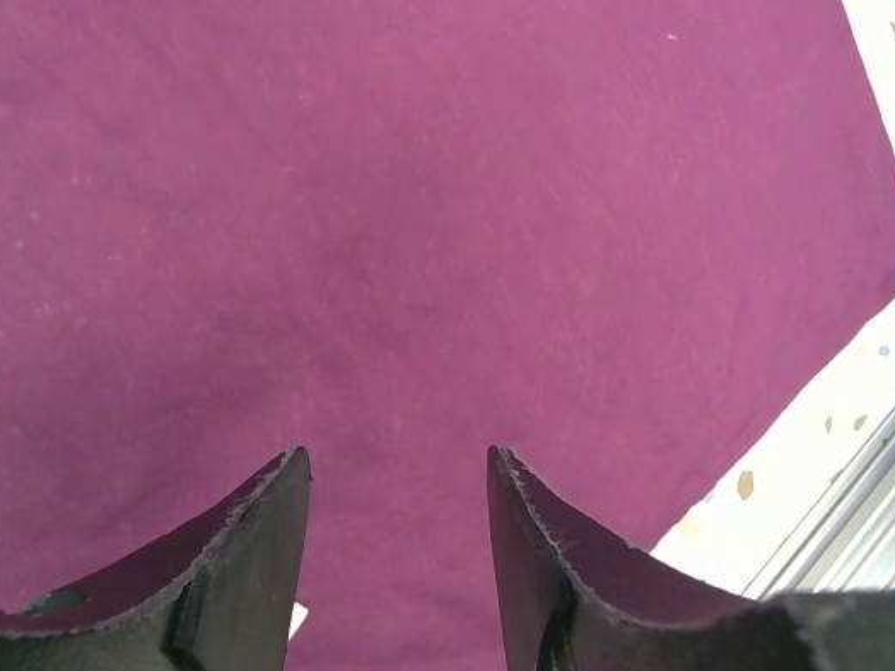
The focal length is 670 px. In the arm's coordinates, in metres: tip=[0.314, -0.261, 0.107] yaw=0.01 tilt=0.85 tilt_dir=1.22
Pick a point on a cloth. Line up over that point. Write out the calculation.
Cloth: at (412, 200)
Spot straight below the gripper: (313, 402)
Offset right in the image ≈ 0.036 m
Offset up in the image ≈ 0.071 m
Image right, in the arm's axes = (cos(yaw), sin(yaw)) = (cos(0.01), sin(0.01)) = (1.000, 0.010)
Image up, in the arm's axes = (-sin(yaw), cos(yaw)) = (-0.010, 1.000)
Move = offset right * image right + offset up * image up = 0.036 * (1.000, 0.010) + 0.071 * (-0.010, 1.000) = (0.035, 0.071) m
Goal = tip + move = (0.314, -0.261) + (0.035, 0.071) = (0.349, -0.190) m
Distance to move = sqrt(0.035^2 + 0.071^2) = 0.079 m
Lined up before moving (within 0.02 m)? 0.079 >= 0.02, so no
